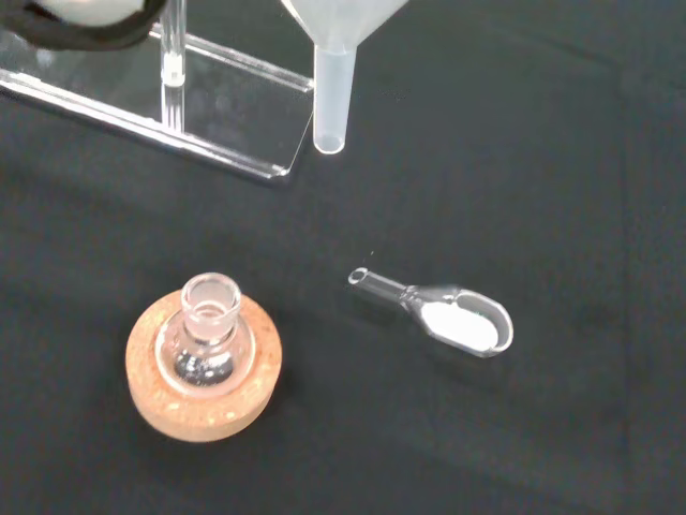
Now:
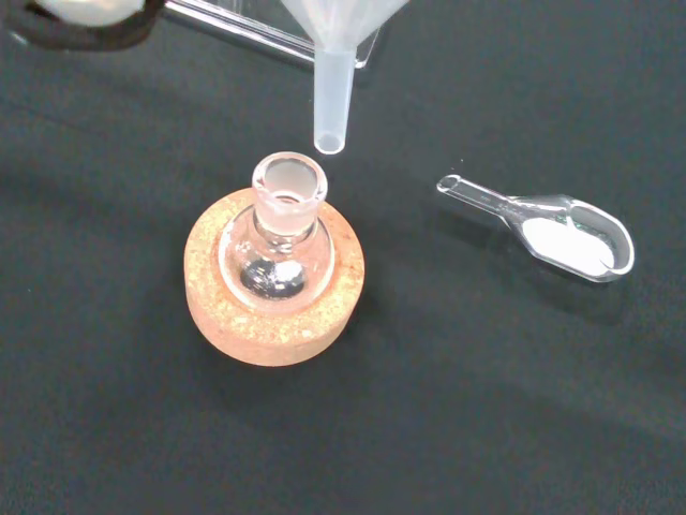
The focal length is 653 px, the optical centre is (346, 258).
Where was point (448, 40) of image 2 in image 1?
[361, 145]
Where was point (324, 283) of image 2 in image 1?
[246, 370]
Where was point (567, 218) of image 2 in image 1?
[457, 304]
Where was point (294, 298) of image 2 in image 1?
[221, 384]
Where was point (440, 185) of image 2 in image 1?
[351, 277]
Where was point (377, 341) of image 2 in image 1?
[295, 416]
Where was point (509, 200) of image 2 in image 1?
[409, 289]
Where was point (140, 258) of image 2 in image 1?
[88, 349]
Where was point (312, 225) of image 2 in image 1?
[232, 329]
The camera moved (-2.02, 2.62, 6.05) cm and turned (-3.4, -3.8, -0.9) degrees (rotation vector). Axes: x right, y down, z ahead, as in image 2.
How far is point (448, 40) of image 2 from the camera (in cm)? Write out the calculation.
Match in image 1: (361, 145)
Lens distortion: small
With the camera's turn undone = (361, 145) rotated by (3.4, 3.8, 0.9) degrees = (407, 105)
Disparity in y = 105 − 40 = 65 px
Pixels from centre = 105 − 258 = -153 px
Depth = (focal length × move down − pixels from centre × move ahead) / disparity = (653 × 2.62 − (-153) × 6.05) / 65 = (1710.86 − (-925.65)) / 65 = 2636.51 / 65 = 40.6 cm
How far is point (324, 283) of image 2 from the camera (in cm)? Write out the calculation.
Match in image 1: (246, 370)
Lens distortion: small
With the camera's turn undone = (246, 370) rotated by (3.4, 3.8, 0.9) degrees = (289, 329)
Disparity in y = 329 − 283 = 46 px
Pixels from centre = 329 − 258 = 71 px
Depth = (focal length × move down − pixels from centre × move ahead) / disparity = (653 × 2.62 − 71 × 6.05) / 46 = (1710.86 − 429.55) / 46 = 1281.31 / 46 = 27.9 cm
